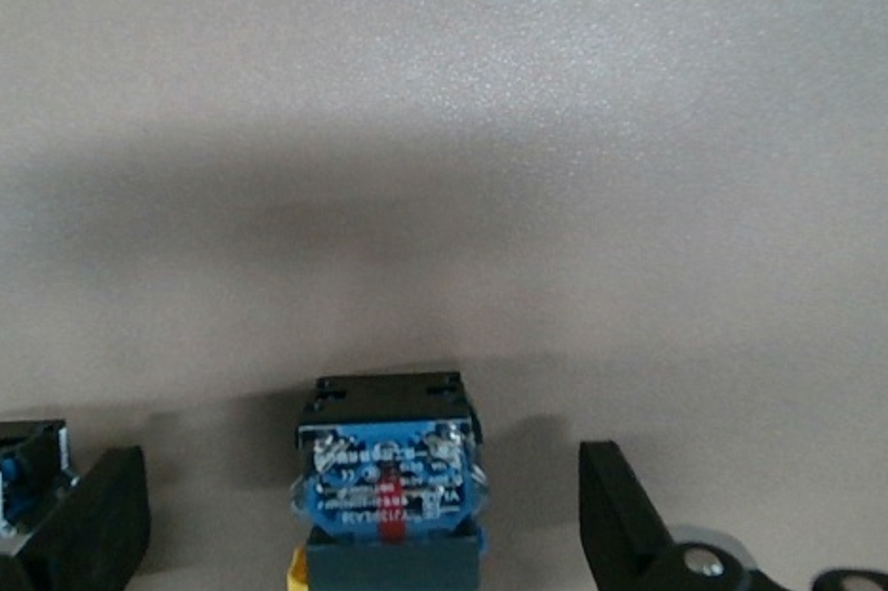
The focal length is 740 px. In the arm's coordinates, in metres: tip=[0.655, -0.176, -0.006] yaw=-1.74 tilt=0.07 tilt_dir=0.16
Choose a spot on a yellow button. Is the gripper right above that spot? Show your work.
Yellow button: pixel (299, 578)
Where the gripper would land: (363, 456)
Error right in the picture ≈ -0.013 m
Error up in the picture ≈ -0.020 m
Picture right, in the arm's axes = (cos(yaw), sin(yaw)) = (cos(-1.74), sin(-1.74)) = (-0.168, -0.986)
Picture up, in the arm's axes = (-sin(yaw), cos(yaw)) = (0.986, -0.168)
Move = error right × picture right + error up × picture up = -0.013 × (-0.168, -0.986) + (-0.020) × (0.986, -0.168) = (-0.018, 0.016) m
Goal = tip + move = (0.655, -0.176) + (-0.018, 0.016) = (0.637, -0.160) m
Distance to move = √((-0.018)² + 0.016²) = 0.024 m
Lined up (within 0.02 m)? 0.024 ≥ 0.02, so no
